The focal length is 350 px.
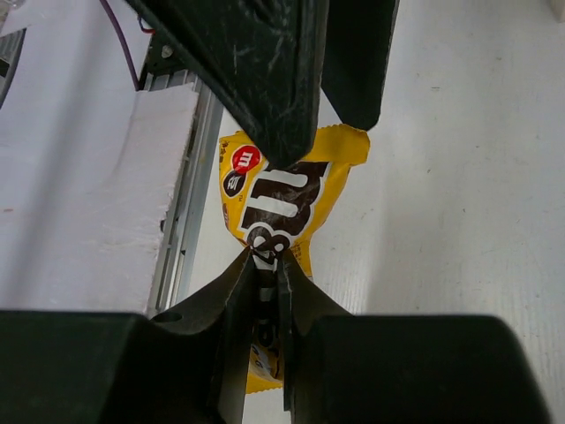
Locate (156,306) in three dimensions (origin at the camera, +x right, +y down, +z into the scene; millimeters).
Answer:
(-121, 85, 331)

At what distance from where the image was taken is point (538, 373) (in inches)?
7.47

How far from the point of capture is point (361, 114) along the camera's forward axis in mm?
164

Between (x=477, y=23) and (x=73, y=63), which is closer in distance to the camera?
(x=477, y=23)

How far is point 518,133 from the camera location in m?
0.227

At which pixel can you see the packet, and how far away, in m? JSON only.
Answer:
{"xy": [281, 199], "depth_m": 0.123}

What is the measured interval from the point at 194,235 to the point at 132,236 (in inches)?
3.26

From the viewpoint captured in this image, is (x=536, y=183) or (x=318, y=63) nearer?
(x=318, y=63)

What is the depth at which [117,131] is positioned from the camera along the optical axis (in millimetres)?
443

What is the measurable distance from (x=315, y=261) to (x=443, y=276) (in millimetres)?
91

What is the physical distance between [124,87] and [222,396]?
0.492 meters

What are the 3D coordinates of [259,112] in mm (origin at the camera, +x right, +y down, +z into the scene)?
(-6, -27, 90)

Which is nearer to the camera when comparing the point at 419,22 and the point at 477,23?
the point at 477,23

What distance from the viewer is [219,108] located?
0.366 metres

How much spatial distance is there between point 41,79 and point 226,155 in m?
0.643

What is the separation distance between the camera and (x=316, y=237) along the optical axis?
0.896 ft

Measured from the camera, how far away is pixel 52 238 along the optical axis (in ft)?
1.456

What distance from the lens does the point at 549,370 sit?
0.617 feet
